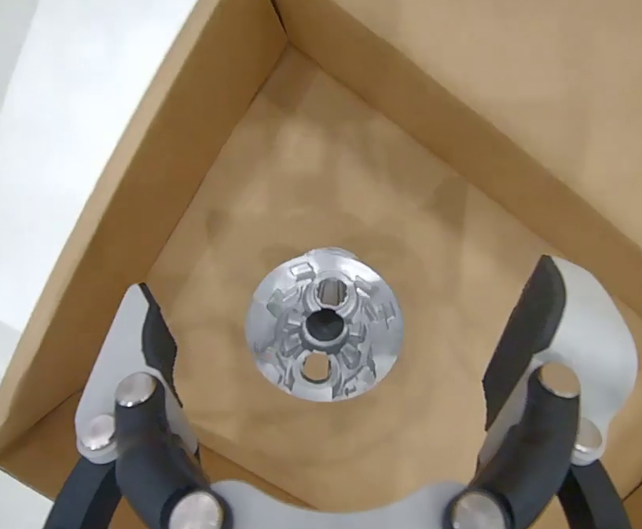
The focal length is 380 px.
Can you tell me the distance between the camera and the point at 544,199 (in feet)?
0.459

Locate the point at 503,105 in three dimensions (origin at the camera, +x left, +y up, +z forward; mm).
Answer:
(-56, 49, 109)

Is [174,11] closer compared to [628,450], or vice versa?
[174,11]

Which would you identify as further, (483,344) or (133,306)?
(483,344)

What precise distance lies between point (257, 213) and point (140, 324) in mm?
100

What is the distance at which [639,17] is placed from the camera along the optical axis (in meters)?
0.088

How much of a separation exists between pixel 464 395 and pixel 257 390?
11.6 cm

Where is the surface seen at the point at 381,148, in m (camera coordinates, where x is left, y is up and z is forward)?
(-0.029, 0.055, 0.181)

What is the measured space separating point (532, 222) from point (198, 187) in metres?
0.164

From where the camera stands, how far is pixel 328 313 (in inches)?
5.56

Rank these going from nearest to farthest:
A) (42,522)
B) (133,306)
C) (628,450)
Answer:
(133,306), (628,450), (42,522)

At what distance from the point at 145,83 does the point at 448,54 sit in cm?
15.2

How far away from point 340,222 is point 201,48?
103 millimetres

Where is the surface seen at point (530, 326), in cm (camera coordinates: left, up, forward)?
(-4.9, -1.6, 8.5)

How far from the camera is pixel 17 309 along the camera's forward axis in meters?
0.224

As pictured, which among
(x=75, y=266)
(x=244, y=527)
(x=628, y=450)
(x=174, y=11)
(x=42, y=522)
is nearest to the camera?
(x=244, y=527)

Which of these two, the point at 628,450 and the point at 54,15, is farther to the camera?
the point at 628,450

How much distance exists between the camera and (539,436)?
6.5 cm

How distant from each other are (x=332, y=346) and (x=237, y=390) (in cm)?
9.8

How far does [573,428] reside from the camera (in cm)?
6.6

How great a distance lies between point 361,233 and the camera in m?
0.192

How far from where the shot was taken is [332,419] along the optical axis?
219 millimetres

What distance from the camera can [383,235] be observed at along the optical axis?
19.1cm
